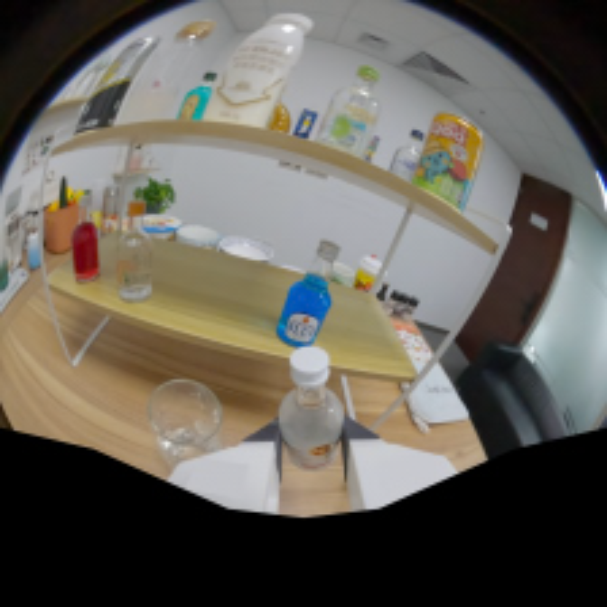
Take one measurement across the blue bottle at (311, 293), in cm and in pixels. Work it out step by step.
Physical span ≈ 9.7 cm
Opposite edges: (289, 344), (332, 245)
Apparent span = sqrt((332 - 289)^2 + (344 - 245)^2) = 108 px
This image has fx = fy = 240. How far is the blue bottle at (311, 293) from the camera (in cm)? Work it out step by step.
Distance = focal length * physical span / apparent span = 240 * 9.7 / 108 = 21.6 cm
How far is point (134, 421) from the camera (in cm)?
22.2
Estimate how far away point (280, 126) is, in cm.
21.2
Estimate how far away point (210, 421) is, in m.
0.20
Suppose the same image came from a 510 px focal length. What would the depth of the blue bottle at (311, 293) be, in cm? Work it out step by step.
Distance = focal length * physical span / apparent span = 510 * 9.7 / 108 = 45.8 cm
